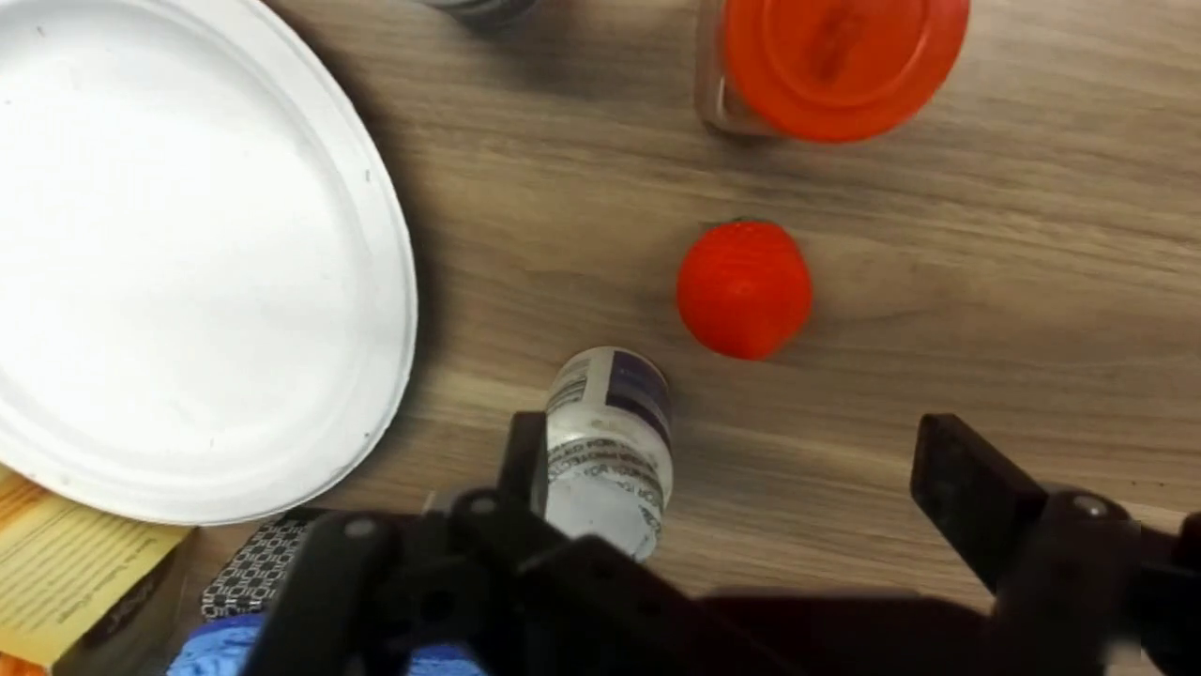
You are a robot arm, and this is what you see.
1. With the purple-labelled bottle as the reference, is the white plate at (189, 273) to its left or right in the image?
(a) right
(b) left
(b) left
2. I'm curious, is the strawberry at (744, 290) narrower than 20mm?
(a) Yes
(b) No
(b) No
3. Compared to the purple-labelled bottle, which way vertically is the strawberry at (744, 290) in the image, down or up?
(a) down
(b) up
(b) up
